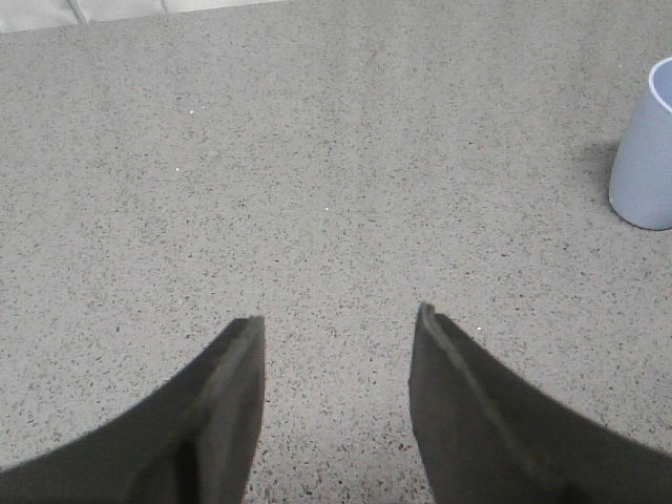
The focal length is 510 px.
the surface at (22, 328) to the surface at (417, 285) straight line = 27 cm.
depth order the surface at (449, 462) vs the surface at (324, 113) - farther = The surface at (324, 113).
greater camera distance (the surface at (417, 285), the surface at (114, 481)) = The surface at (417, 285).
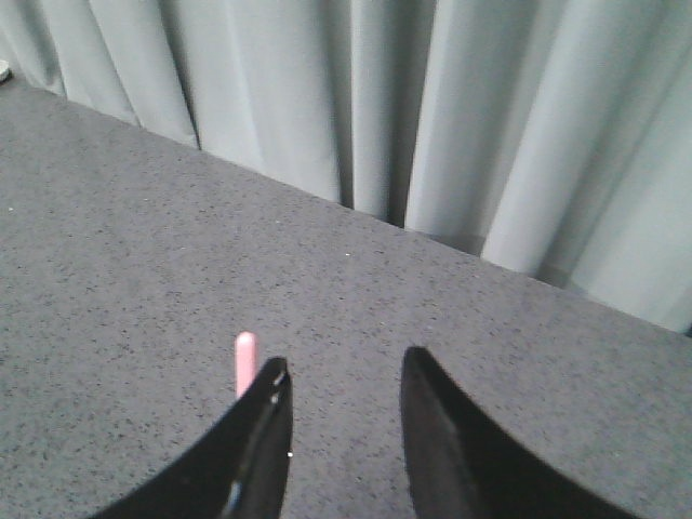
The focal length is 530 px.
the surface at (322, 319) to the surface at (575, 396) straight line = 21 cm.
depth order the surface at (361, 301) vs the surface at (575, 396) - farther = The surface at (361, 301).
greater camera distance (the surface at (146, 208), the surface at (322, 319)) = The surface at (146, 208).
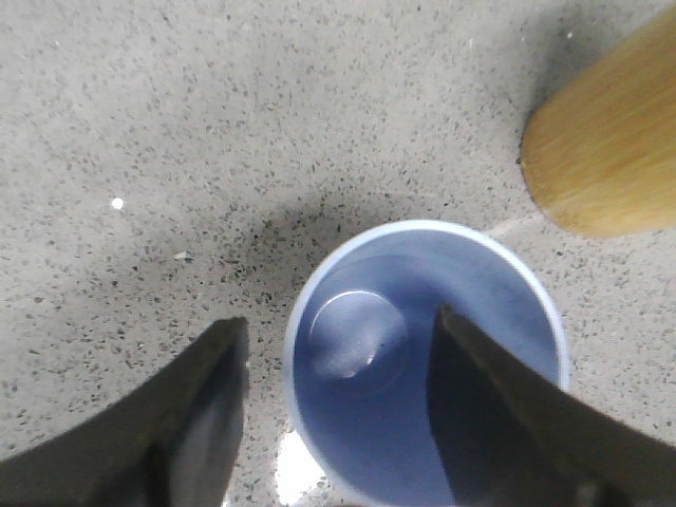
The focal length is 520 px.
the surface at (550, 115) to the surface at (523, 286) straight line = 12 cm.
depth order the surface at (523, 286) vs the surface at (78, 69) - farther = The surface at (78, 69).
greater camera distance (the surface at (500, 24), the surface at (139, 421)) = The surface at (500, 24).
